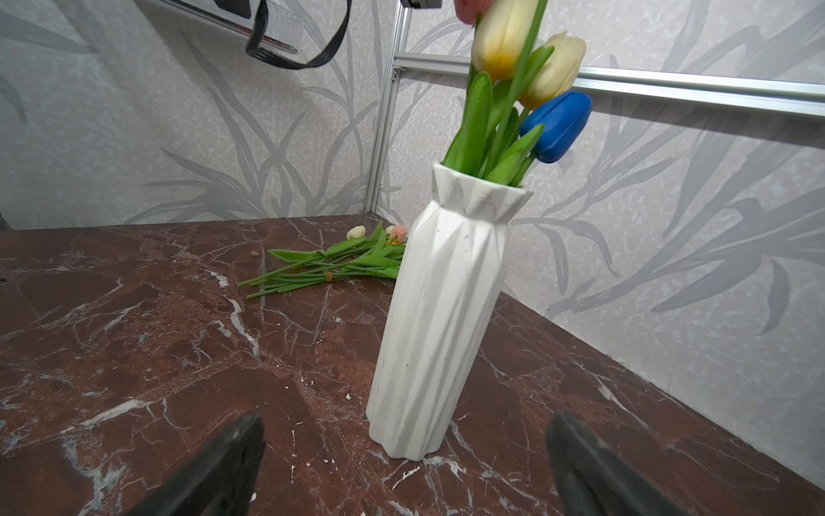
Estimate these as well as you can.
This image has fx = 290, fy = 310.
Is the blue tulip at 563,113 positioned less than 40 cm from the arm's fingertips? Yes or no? yes
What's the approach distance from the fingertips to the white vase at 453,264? 10.9 cm
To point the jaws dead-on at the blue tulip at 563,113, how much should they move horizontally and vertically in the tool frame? right 10.4 cm, up 8.2 cm
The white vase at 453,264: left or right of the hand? right
